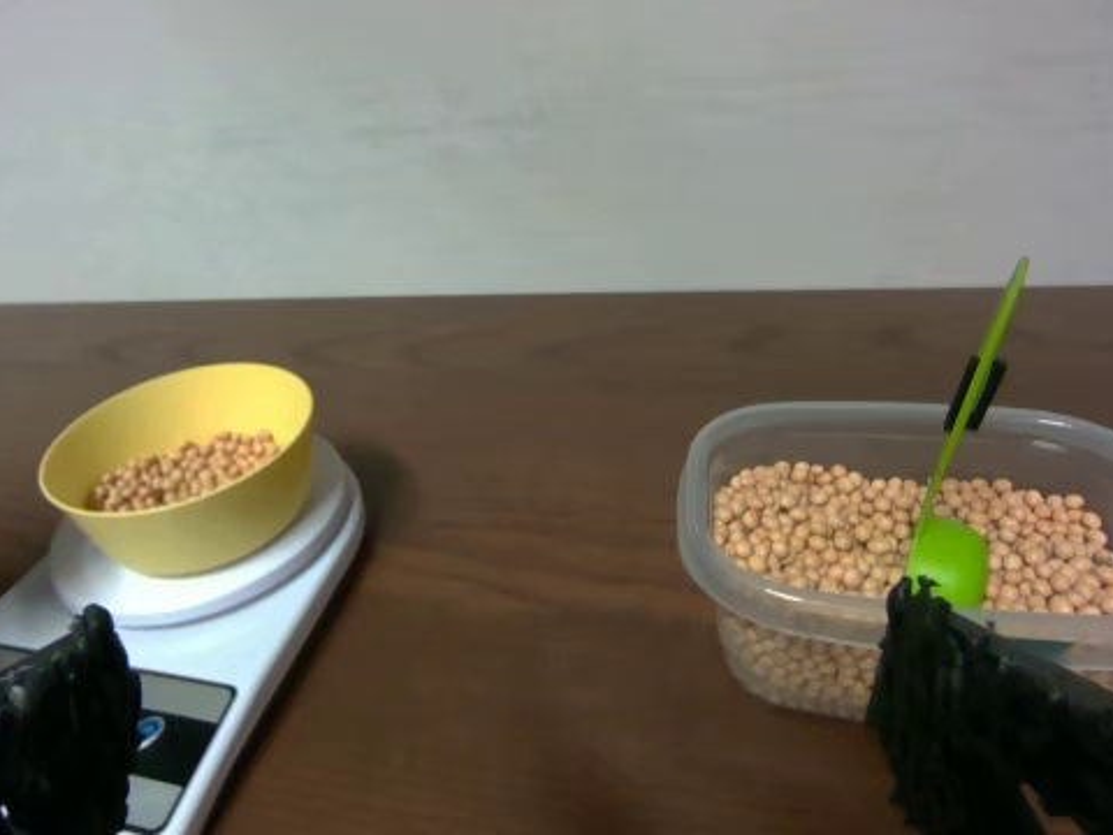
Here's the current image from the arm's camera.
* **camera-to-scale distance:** 311 millimetres
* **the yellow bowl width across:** 115 millimetres
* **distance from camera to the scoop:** 244 millimetres
